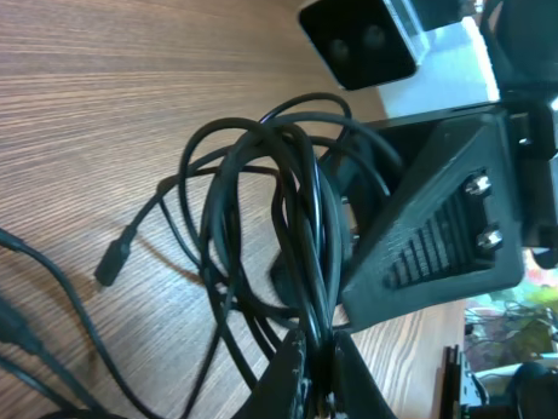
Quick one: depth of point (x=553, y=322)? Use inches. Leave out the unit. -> 79.7
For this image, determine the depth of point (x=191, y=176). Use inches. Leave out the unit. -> 12.2
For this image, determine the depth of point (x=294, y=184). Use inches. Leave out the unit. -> 4.1
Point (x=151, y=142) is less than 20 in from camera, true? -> Yes
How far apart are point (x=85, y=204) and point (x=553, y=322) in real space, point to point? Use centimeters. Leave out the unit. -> 251.1
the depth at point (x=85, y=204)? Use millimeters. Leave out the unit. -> 238
